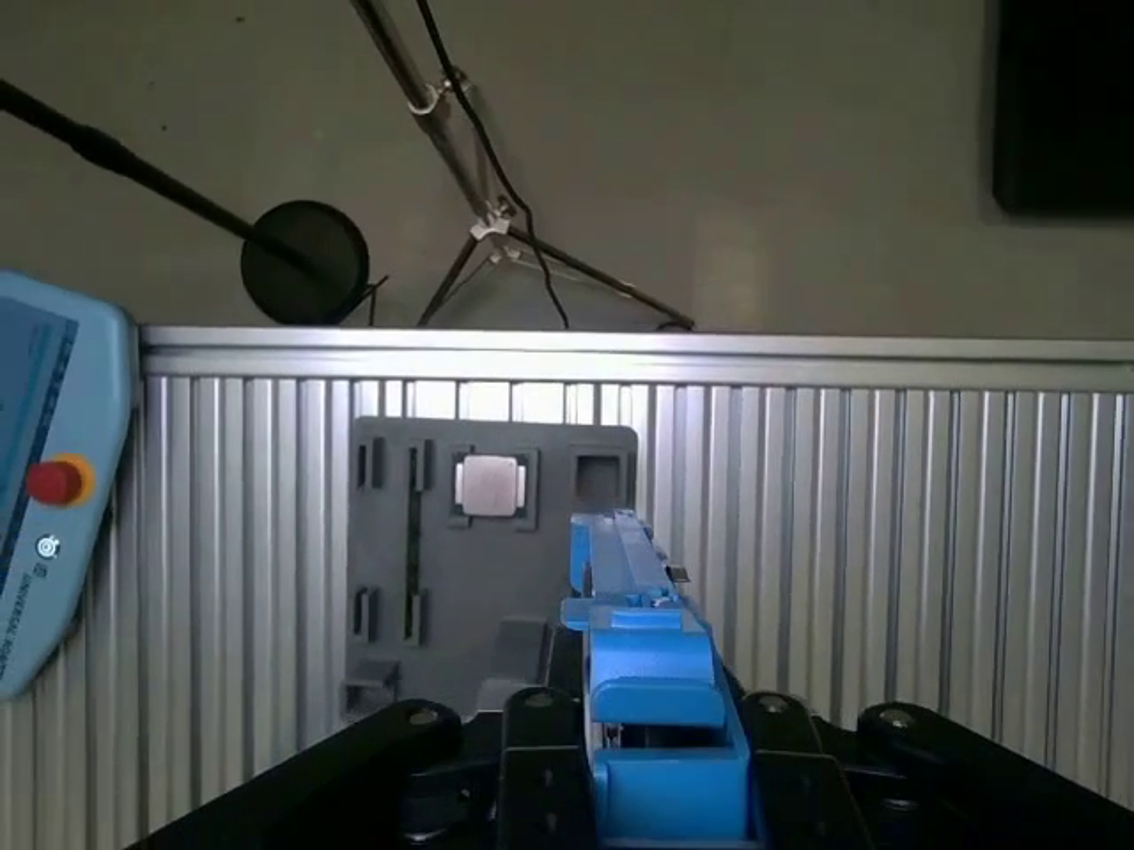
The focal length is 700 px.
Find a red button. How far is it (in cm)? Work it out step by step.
Pixel: (54, 482)
Endpoints: (54, 461), (54, 505)
Size in pixels = 505 - 461 = 44 px
Physical size: about 3.0 cm
Depth = focal length * physical size / size in pixels = 700 * 3.0 / 44 = 47.7 cm
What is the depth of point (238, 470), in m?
0.510
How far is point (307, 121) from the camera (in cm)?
130.8
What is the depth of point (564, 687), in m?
0.122
